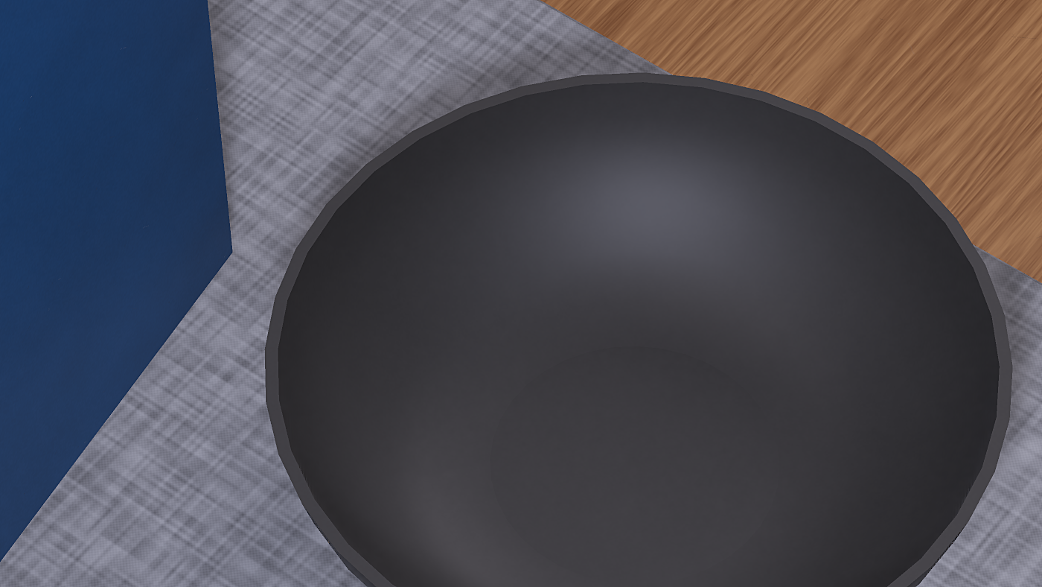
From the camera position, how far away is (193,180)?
0.95 m

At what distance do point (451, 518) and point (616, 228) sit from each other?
0.09 m

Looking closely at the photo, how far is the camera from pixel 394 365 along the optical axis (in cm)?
95.8

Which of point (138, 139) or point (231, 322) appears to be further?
point (231, 322)

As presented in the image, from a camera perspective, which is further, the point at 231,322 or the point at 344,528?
the point at 231,322

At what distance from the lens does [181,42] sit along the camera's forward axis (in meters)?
0.92

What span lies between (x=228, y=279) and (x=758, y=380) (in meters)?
0.13

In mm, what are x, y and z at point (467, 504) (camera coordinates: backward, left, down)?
(-944, 13, 49)

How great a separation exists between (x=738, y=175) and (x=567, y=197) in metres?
0.04

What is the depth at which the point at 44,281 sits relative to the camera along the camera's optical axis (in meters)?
0.90

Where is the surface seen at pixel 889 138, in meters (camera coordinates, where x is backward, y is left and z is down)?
(-2.174, -0.198, -0.083)

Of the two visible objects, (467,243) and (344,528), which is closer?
(344,528)

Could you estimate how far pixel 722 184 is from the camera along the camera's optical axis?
977 mm

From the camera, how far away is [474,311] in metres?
0.97

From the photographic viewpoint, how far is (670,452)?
3.129ft

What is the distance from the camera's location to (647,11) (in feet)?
7.31

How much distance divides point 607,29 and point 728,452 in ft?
4.20

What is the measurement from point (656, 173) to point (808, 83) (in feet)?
4.03

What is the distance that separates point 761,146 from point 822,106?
1.22 metres

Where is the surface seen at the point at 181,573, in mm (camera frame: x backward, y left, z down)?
(-939, 79, 65)

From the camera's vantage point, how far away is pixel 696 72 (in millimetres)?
2203
